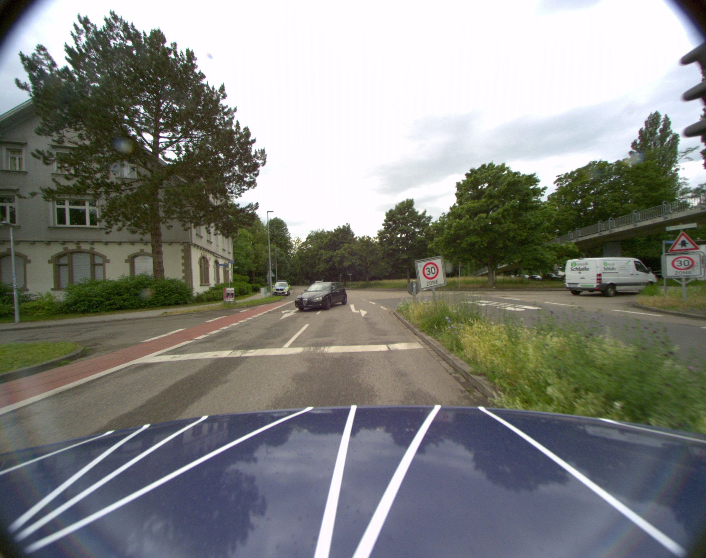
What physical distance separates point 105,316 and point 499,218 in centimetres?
2883

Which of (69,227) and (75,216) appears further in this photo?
(75,216)

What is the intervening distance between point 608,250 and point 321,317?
30538 millimetres

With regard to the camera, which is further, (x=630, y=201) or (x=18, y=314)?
(x=630, y=201)

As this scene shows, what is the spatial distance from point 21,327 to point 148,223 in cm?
683

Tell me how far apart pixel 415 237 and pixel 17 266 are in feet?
113

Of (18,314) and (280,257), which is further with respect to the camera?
(280,257)

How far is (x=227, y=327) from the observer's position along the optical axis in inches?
373

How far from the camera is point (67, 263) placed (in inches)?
678

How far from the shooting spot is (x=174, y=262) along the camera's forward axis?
741 inches

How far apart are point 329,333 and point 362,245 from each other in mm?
34749

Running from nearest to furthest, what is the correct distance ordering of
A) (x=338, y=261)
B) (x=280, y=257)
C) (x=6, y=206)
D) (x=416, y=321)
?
(x=416, y=321)
(x=6, y=206)
(x=338, y=261)
(x=280, y=257)

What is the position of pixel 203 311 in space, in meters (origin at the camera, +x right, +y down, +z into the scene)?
(-8.84, 1.72, 14.46)

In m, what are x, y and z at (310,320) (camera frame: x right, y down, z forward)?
(-1.85, 1.61, 10.47)

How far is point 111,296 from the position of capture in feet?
45.3

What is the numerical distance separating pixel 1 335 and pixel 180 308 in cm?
680

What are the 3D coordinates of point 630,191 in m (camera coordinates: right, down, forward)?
(30.31, -9.95, 27.24)

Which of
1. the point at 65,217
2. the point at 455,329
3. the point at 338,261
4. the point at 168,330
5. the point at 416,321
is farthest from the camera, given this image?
the point at 338,261

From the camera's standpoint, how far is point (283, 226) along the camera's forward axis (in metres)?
71.8

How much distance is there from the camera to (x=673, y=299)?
10578 mm

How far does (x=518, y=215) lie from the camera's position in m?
24.2

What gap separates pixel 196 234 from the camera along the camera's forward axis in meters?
20.5

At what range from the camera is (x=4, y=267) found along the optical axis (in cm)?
1635
